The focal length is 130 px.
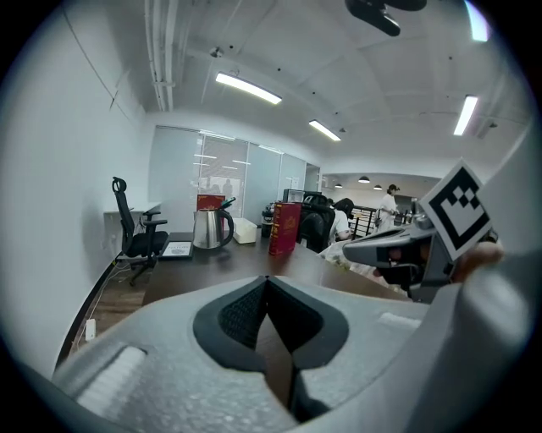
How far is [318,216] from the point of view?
4.394 ft

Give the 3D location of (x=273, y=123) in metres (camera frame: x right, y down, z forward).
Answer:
(0.138, -2.630, 3.241)

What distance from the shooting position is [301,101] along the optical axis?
7.973 ft

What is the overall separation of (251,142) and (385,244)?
11.615ft

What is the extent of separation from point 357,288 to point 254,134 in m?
3.634

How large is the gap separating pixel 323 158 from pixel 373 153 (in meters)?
1.921

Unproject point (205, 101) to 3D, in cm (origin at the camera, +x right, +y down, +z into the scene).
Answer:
(-143.8, -258.9, 217.8)

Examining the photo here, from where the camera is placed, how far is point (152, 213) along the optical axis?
1371 millimetres

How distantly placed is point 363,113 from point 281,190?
11.201 feet

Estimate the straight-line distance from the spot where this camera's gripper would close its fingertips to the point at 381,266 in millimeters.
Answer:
120

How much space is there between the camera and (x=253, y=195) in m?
3.381

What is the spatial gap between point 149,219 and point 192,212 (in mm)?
1284

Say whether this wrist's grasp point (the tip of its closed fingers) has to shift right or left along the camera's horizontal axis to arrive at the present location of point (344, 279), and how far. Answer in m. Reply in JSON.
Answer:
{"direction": "right", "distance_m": 0.314}

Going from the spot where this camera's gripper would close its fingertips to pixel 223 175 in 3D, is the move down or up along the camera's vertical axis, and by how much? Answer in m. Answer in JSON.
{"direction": "up", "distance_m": 0.980}

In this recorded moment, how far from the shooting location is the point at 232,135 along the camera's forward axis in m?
2.744

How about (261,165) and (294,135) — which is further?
(294,135)

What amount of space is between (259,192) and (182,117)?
259.3 centimetres

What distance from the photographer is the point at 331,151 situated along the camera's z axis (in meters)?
4.382

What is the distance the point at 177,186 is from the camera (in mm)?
2340

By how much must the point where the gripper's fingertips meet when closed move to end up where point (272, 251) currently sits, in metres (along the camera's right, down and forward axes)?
(0.012, 0.138, 0.538)

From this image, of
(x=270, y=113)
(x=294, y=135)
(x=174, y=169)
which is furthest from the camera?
(x=294, y=135)

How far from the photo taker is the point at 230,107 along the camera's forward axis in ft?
8.276

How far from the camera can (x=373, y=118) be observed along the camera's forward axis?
255.1 cm

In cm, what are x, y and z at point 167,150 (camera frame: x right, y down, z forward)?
(-208.0, -133.6, 206.5)

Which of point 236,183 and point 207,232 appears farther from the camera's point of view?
point 236,183

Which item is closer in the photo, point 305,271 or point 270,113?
point 305,271

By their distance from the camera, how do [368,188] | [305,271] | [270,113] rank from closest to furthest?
[305,271] → [270,113] → [368,188]
